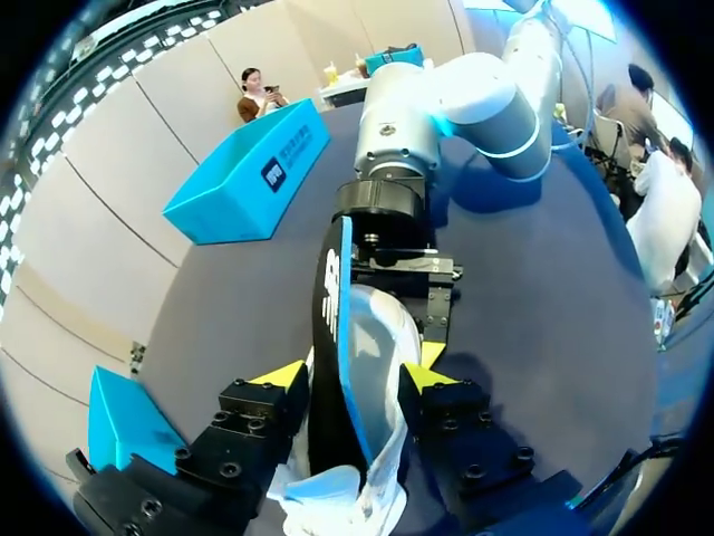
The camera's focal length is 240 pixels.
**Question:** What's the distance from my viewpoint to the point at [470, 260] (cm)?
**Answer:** 26.2 centimeters

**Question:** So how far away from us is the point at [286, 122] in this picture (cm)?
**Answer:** 40.8 centimeters

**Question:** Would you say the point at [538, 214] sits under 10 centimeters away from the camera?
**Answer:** No

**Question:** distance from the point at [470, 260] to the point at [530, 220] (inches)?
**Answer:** 4.8 inches

